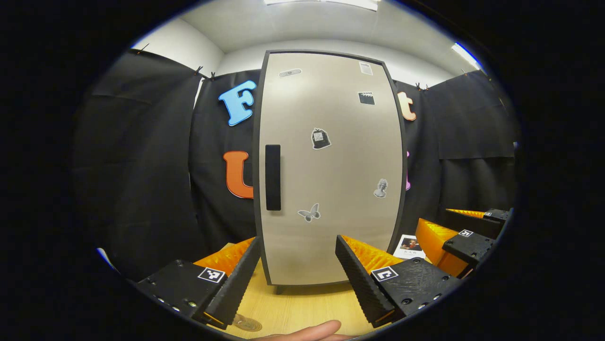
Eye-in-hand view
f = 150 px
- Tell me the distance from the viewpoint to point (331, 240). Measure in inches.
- About 12.7 in
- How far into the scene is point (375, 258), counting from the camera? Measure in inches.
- About 3.5 in
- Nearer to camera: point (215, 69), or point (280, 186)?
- Point (280, 186)
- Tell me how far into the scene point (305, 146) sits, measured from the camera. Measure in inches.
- About 12.4 in
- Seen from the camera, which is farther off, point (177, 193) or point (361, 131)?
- Point (177, 193)
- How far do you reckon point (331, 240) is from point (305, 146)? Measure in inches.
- About 10.1 in
